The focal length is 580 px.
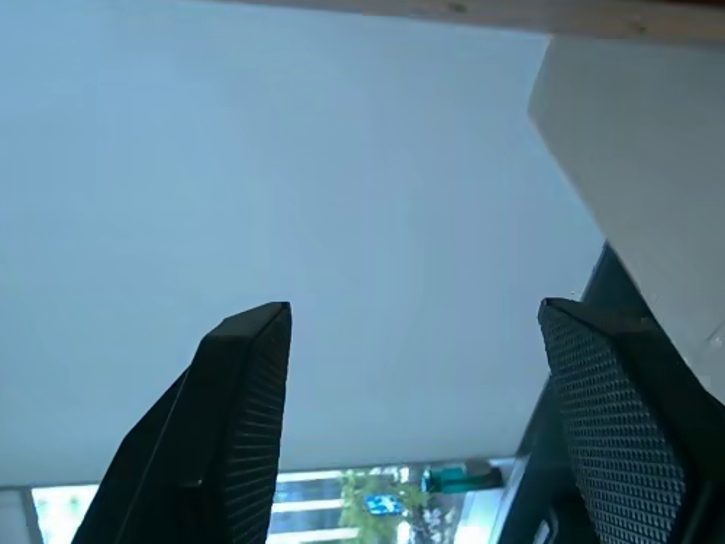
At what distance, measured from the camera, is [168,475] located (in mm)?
61

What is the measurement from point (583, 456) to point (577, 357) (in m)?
0.01

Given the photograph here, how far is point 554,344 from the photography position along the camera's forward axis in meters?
0.10

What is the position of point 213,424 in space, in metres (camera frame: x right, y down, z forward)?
(-0.017, 0.018, 0.066)

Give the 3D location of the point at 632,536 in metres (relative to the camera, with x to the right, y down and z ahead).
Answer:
(0.034, 0.034, 0.071)

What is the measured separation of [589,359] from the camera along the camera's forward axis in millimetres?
84

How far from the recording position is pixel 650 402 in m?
0.07

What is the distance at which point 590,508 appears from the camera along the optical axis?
8.6 centimetres

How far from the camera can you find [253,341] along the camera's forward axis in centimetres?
7.8

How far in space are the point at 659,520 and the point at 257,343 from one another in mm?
54

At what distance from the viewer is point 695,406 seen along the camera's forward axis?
0.07m

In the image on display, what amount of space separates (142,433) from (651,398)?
0.06 metres

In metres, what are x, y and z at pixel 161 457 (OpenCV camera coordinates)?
(-0.022, 0.021, 0.063)

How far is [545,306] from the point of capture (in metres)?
0.11

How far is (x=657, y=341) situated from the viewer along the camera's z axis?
0.08m
